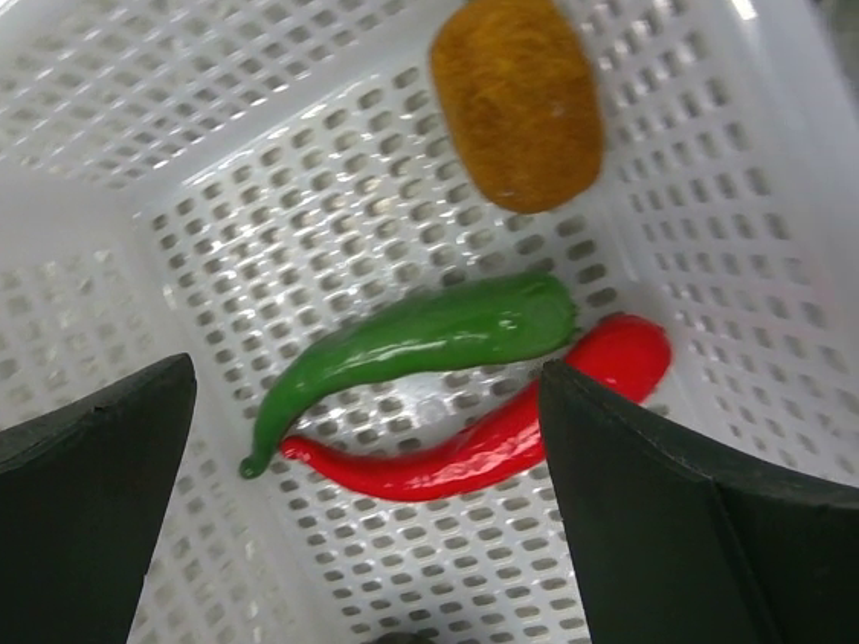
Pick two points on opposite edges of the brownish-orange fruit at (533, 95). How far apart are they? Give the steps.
True size: about 4.1 cm
Opposite edges: (448, 123), (591, 77)
Size in pixels = sqrt((591 - 448)^2 + (123 - 77)^2) = 150 px
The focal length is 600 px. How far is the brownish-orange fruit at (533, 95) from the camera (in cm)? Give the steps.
Depth = focal length * true size / size in pixels = 600 * 4.1 / 150 = 16.4 cm
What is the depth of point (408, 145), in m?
0.23
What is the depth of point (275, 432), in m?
0.25
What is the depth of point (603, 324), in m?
0.20
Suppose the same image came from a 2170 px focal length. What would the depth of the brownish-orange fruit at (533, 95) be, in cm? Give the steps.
Depth = focal length * true size / size in pixels = 2170 * 4.1 / 150 = 59.3 cm
